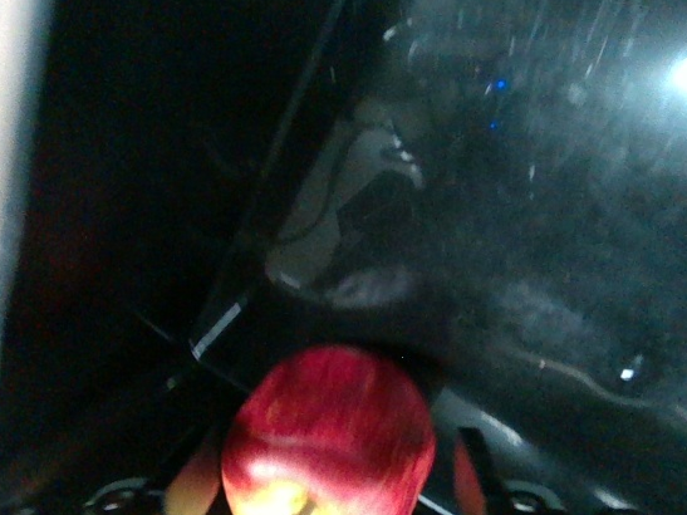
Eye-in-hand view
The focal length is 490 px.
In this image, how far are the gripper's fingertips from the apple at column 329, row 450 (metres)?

0.032 m.

